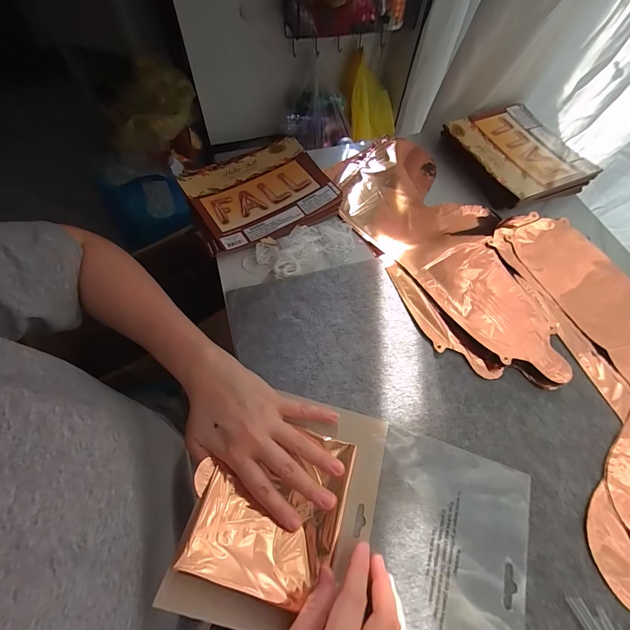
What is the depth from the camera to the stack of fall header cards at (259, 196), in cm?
48.0
